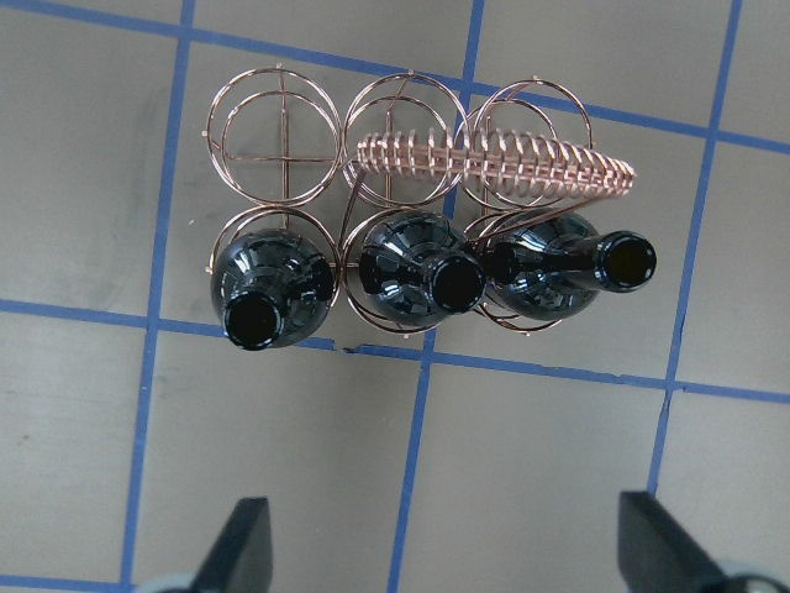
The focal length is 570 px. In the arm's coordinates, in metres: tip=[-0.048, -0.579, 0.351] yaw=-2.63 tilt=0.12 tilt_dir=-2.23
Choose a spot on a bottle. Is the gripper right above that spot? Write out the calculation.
Bottle: at (253, 268)
Going straight down, the gripper lands at: (368, 345)
Gap right in the picture: about -0.072 m
Gap up in the picture: about 0.068 m
Picture right, in the arm's axes = (cos(yaw), sin(yaw)) = (cos(-2.63), sin(-2.63)) = (-0.872, -0.490)
Picture up, in the arm's axes = (-sin(yaw), cos(yaw)) = (0.490, -0.872)
Move = gap right * picture right + gap up * picture up = -0.072 * (-0.872, -0.490) + 0.068 * (0.490, -0.872) = (0.096, -0.024) m
New position = tip + move = (-0.048, -0.579) + (0.096, -0.024) = (0.048, -0.603) m
Distance to move = sqrt(0.096^2 + (-0.024)^2) = 0.099 m
Lined up (within 0.02 m)? 0.099 >= 0.02, so no
